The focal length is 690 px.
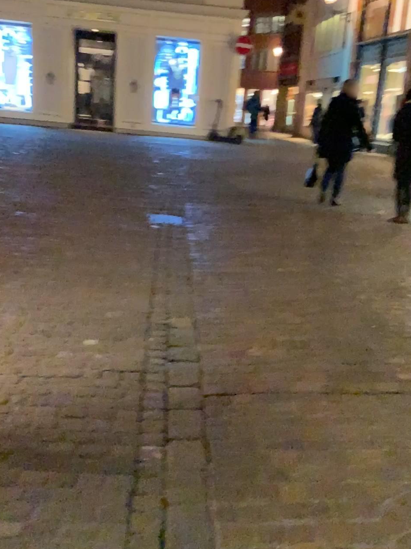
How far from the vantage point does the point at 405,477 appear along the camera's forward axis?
2.45m

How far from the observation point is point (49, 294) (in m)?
4.32

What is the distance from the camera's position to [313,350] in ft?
12.1

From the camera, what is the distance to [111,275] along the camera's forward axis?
193 inches

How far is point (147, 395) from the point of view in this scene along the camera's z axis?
3.04 m

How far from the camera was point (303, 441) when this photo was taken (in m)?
2.68

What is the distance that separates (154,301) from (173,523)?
2359 mm

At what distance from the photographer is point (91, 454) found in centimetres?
251

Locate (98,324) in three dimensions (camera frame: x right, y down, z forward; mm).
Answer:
(-595, 279, 3889)

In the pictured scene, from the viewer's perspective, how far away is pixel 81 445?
8.42 ft

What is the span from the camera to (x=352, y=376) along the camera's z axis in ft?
11.0

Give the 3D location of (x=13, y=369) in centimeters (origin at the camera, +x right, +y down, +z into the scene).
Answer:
(-87, 43, 317)

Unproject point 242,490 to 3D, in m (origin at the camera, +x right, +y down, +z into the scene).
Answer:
(0.12, 0.74, 2.33)
